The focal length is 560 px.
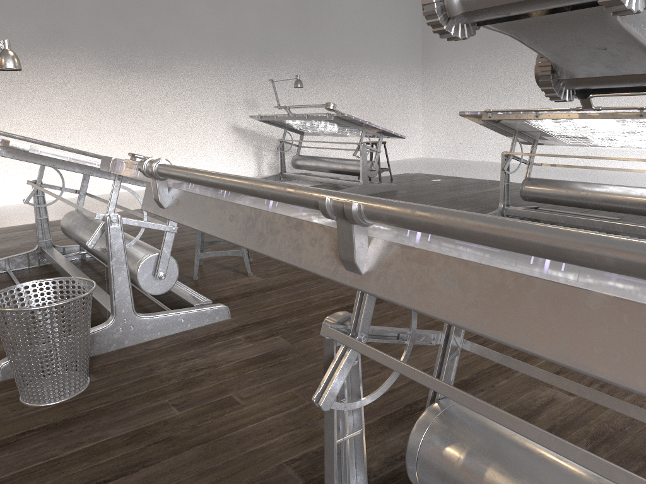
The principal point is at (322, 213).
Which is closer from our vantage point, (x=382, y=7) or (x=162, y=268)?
(x=162, y=268)

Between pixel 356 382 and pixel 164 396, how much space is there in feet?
3.57

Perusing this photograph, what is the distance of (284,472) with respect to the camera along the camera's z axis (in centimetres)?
153

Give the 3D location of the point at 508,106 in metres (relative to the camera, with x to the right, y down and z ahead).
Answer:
(2.93, -1.69, 8.83)

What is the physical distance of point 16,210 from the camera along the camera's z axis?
6.10 m

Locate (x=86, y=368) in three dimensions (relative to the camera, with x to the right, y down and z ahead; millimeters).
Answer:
(-936, 615, 2207)

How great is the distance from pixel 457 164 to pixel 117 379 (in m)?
7.61

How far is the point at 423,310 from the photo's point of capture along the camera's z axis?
35 cm

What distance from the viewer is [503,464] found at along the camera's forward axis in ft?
3.25

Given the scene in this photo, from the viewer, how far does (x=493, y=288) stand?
0.31 metres

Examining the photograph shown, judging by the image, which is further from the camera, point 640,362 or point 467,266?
point 467,266

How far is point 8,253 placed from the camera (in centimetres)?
417

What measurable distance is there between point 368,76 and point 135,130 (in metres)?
4.08

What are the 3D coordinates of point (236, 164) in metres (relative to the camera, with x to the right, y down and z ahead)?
(-1.27, -0.71, 8.22)

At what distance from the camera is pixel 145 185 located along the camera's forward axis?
242 centimetres

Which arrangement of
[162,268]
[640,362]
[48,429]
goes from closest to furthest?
[640,362]
[48,429]
[162,268]

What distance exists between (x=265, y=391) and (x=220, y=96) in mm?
6493

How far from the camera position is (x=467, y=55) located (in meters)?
9.32

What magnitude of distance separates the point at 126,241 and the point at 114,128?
4.81 m

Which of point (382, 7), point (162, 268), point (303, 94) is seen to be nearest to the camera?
point (162, 268)

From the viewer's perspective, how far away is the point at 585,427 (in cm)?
169

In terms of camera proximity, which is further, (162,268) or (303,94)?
(303,94)

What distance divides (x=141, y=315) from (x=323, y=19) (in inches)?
288
